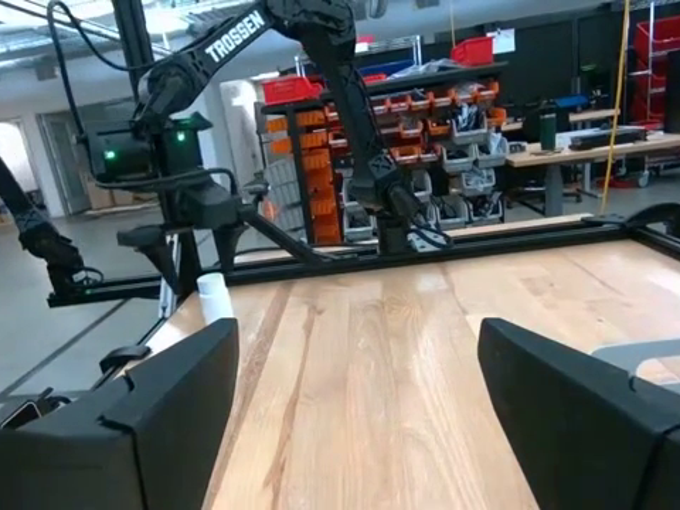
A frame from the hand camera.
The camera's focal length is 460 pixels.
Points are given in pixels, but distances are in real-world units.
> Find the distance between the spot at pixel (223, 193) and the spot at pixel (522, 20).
I'd say 506cm.
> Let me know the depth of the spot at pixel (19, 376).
Estimated at 244cm.
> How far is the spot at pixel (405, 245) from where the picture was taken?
Depth: 79cm.
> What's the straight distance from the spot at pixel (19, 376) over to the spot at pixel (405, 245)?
Close to 263cm.
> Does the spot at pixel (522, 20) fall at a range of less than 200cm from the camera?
No
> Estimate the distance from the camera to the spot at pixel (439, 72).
Estimated at 231cm.
